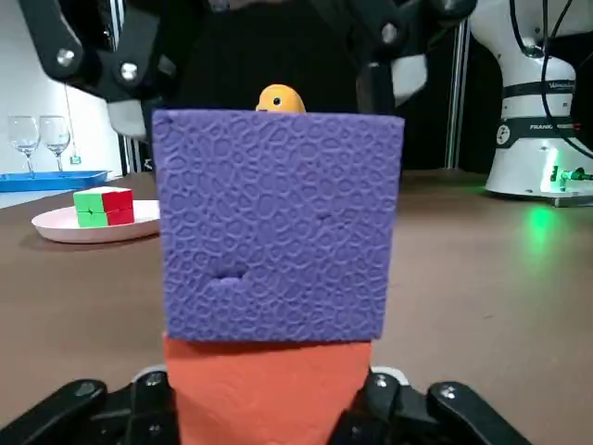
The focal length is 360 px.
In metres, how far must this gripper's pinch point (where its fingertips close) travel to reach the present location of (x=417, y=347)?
0.093

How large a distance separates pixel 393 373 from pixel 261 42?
50.98 inches

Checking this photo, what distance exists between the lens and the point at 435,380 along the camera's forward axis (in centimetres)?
17.7

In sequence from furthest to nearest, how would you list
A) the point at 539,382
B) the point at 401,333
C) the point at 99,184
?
1. the point at 99,184
2. the point at 401,333
3. the point at 539,382

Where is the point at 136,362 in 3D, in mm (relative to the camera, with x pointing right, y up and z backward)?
(-87, -73, -193)

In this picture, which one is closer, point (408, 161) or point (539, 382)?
point (539, 382)

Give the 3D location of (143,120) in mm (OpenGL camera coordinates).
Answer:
(-65, 45, -150)

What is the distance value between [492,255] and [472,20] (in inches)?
22.71

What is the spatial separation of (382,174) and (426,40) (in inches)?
3.51

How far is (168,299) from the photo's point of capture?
0.313 ft

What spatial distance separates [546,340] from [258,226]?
0.679 ft

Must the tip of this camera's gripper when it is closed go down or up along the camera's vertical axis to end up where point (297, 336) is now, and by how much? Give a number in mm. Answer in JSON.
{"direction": "up", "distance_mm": 20}

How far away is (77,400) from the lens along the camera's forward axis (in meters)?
0.095

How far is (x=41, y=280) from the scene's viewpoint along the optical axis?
0.310m

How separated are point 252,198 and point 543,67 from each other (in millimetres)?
723

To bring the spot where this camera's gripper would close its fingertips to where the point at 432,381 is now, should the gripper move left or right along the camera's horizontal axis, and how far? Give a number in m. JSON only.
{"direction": "right", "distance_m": 0.074}

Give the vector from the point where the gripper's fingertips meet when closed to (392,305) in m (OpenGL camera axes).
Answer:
(0.076, -0.005, -0.103)

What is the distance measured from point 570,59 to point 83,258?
82.5 cm

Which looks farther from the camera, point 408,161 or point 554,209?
point 408,161

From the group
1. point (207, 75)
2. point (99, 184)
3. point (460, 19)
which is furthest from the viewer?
point (207, 75)

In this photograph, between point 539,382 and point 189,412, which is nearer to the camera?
point 189,412

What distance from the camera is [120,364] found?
0.192m

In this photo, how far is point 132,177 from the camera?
1146 millimetres

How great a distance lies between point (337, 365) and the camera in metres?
0.105

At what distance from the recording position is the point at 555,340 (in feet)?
0.688

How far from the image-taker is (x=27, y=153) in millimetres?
1057

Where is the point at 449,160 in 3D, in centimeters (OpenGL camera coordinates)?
(56.7, 25.0, -133.9)
